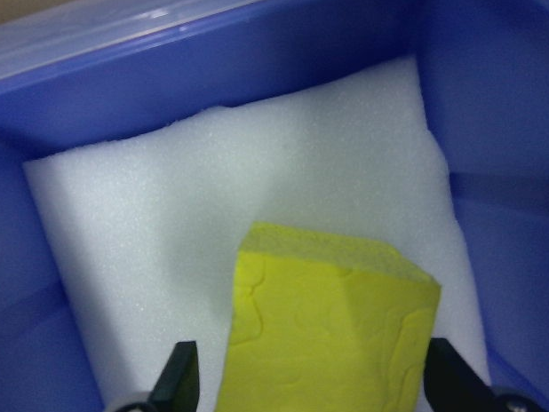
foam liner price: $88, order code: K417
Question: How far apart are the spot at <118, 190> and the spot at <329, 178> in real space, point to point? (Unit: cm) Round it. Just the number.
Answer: 9

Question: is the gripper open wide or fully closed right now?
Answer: open wide

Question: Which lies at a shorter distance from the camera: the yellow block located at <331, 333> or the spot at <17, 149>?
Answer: yellow block located at <331, 333>

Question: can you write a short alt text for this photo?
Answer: a yellow block sits between dark gripper fingers above white foam in a blue bin.

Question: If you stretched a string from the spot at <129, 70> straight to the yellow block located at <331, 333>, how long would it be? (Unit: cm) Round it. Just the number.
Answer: 11

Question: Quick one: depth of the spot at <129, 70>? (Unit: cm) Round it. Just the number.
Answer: 14

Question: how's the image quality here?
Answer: a bit soft and grainy

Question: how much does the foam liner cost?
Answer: $88

